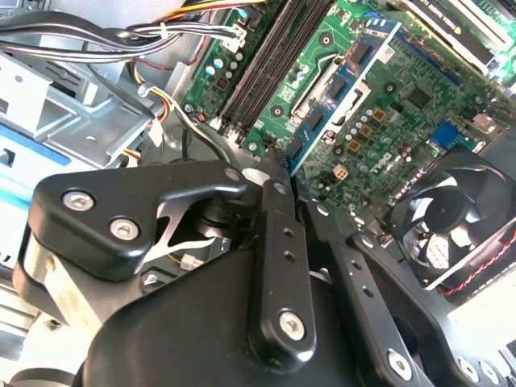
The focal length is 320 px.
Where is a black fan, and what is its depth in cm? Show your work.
Pixel: (451, 214)
Edge pixels: (405, 253), (497, 170)
Span in the image = √((497 − 405)² + (253 − 170)²) = 124 px
Physical span ≈ 9.1 cm
Distance from the camera = focal length × physical span / span in the image = 320 × 9.1 / 124 = 23.5 cm
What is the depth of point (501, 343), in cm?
49.3
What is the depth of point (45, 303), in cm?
8.5
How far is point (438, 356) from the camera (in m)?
0.085
